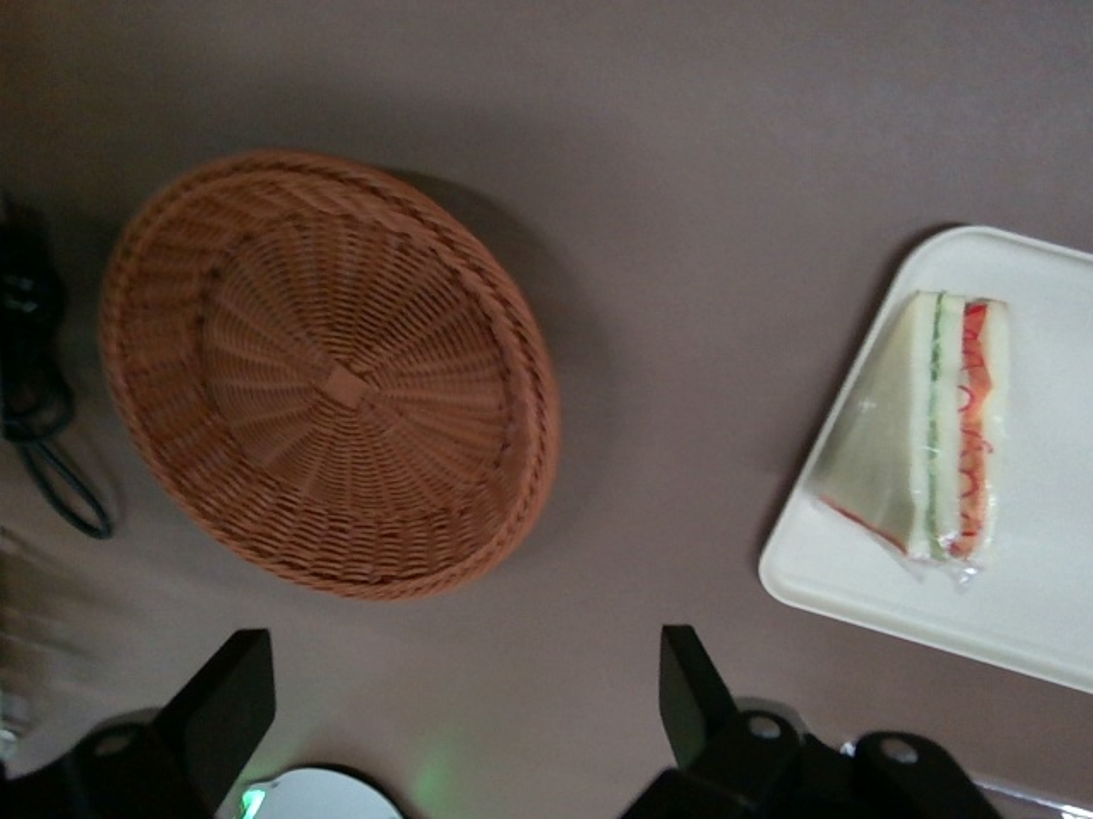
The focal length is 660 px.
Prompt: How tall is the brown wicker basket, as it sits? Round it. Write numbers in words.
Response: Six centimetres

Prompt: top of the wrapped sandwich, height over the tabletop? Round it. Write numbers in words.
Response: Eleven centimetres

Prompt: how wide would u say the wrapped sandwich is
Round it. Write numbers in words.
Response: Nine centimetres

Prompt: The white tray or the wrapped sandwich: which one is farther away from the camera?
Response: The white tray

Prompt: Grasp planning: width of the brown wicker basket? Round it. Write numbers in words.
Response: Twenty-nine centimetres

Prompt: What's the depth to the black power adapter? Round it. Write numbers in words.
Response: Forty-nine centimetres

